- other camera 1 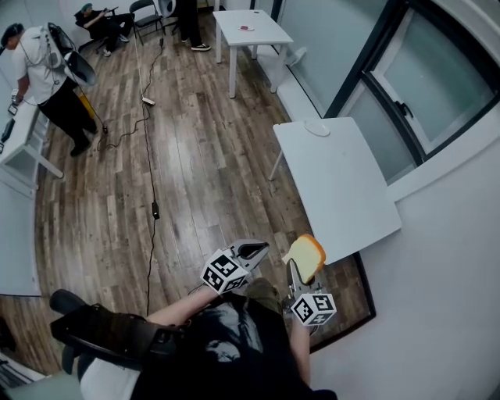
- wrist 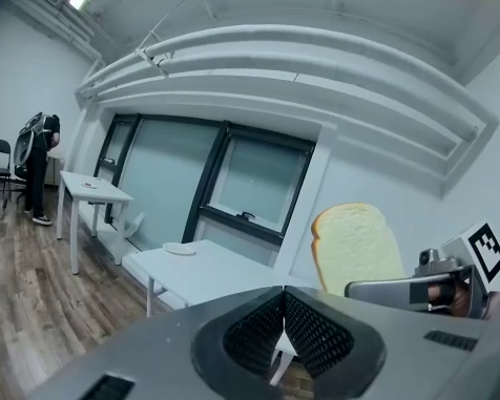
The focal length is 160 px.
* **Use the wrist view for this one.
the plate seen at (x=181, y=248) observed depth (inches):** 33
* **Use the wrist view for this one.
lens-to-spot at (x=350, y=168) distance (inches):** 35
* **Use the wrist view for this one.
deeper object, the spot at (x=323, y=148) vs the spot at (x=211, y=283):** spot at (x=323, y=148)
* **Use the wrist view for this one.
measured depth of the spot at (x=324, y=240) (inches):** 6
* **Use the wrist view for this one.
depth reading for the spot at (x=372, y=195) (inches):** 33
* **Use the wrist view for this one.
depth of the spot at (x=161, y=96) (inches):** 61
